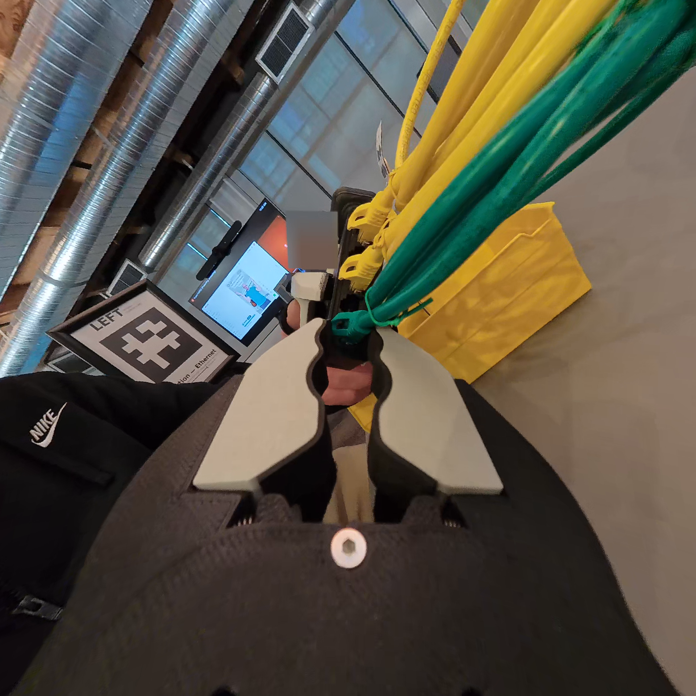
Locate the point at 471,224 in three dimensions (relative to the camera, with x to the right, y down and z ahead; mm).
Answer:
(29, -29, 68)

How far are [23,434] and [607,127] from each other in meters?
0.487

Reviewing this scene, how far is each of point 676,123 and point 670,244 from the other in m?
0.266

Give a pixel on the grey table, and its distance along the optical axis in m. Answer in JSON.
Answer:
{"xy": [602, 414], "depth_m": 0.211}

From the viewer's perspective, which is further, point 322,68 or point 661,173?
point 322,68

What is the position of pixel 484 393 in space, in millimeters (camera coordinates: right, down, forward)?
(148, 50, 315)

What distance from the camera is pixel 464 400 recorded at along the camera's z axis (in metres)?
0.085

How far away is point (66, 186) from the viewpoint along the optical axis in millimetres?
2917

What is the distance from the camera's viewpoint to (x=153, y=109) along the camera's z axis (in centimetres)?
247.3

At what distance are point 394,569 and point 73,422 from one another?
42.7 centimetres

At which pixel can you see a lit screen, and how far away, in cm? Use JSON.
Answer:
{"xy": [244, 290], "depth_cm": 376.7}

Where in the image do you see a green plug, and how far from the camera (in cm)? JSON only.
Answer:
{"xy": [344, 327], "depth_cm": 13.0}

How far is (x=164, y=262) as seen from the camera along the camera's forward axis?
4.926m

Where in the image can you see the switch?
(343, 241)

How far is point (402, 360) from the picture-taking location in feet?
0.329

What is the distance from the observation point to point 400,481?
69 millimetres

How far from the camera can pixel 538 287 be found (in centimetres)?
29.2

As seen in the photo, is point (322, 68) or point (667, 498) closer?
point (667, 498)

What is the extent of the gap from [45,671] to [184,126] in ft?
15.886

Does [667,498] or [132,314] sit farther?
[132,314]

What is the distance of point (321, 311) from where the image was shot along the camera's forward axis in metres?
0.195

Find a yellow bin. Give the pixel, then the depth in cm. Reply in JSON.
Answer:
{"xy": [489, 293], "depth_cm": 29.2}
